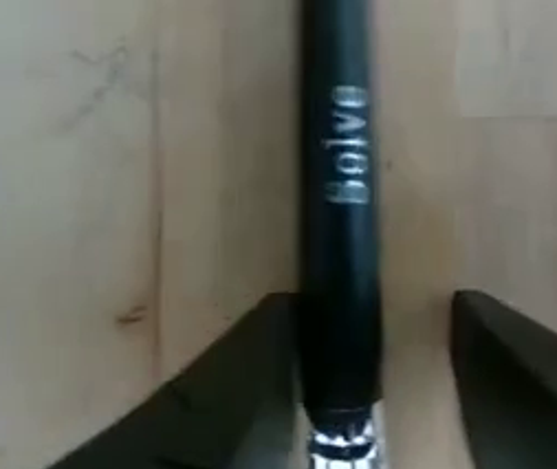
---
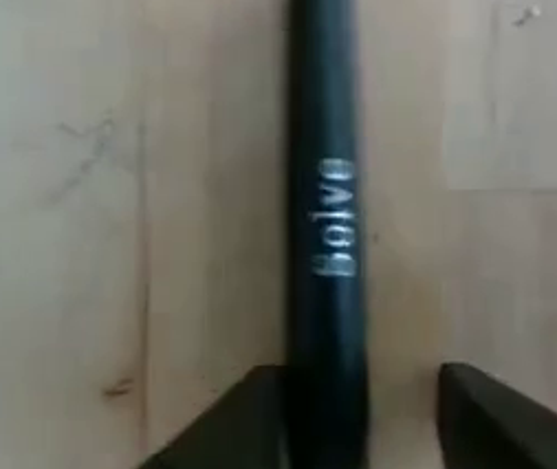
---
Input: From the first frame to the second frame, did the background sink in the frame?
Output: yes
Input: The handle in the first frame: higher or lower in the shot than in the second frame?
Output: higher
